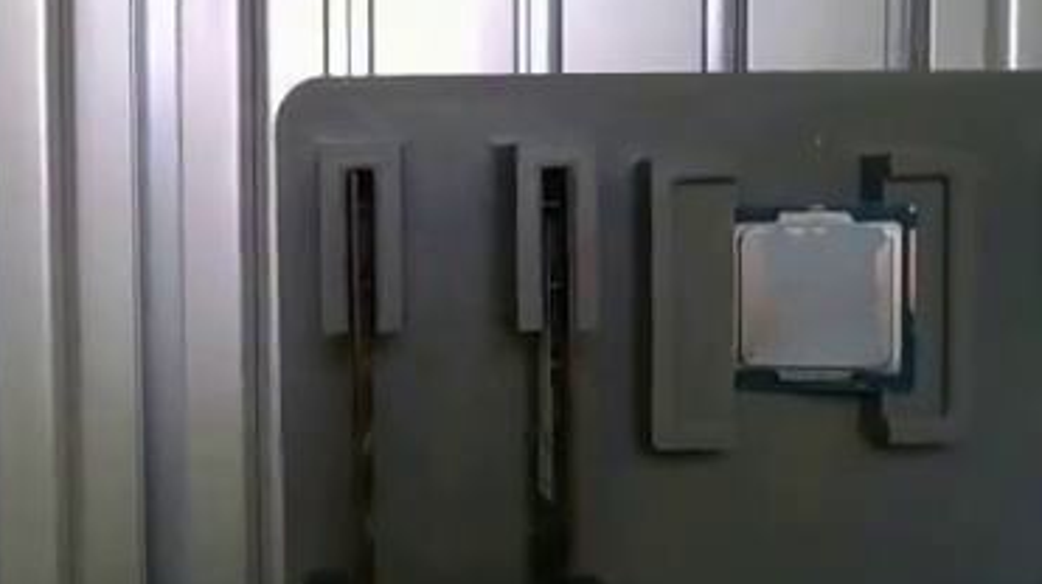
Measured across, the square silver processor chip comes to 3.2 centimetres.
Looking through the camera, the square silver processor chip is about 21.6 centimetres away.
